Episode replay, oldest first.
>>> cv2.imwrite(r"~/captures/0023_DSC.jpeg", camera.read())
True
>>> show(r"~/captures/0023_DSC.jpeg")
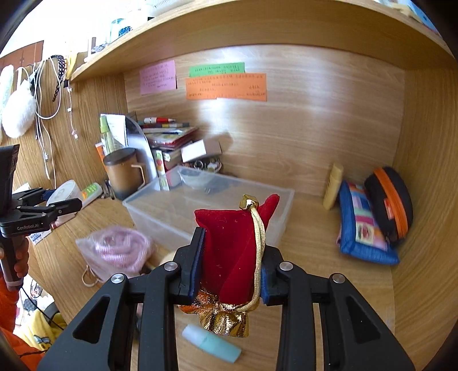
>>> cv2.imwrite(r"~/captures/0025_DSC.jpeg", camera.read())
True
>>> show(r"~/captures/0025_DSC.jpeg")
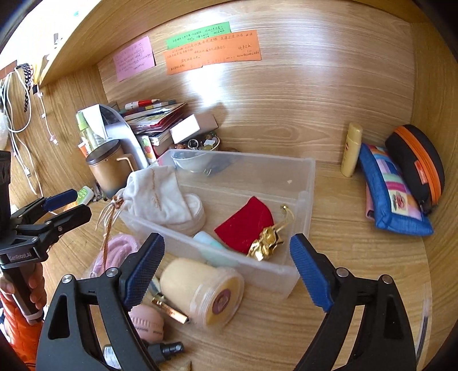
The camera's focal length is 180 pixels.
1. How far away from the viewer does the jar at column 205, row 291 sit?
4.8 inches
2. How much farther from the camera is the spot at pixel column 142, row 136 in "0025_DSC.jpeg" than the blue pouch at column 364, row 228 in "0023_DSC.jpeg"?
4.2 inches
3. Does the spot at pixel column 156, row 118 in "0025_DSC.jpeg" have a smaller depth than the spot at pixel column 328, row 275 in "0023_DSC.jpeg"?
no
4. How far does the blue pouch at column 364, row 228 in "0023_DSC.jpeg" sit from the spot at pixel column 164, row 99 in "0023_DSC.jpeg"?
21.7 inches
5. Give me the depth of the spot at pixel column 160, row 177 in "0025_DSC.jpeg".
9.6 inches
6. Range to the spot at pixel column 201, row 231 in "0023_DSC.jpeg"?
4.4 inches
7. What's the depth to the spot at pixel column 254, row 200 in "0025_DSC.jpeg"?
9.7 inches
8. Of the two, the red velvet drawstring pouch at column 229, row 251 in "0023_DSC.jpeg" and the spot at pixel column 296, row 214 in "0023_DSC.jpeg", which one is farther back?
the spot at pixel column 296, row 214 in "0023_DSC.jpeg"
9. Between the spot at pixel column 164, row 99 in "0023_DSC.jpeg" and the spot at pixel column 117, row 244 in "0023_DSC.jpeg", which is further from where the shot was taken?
the spot at pixel column 164, row 99 in "0023_DSC.jpeg"
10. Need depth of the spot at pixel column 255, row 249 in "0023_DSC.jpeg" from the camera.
3.4 inches
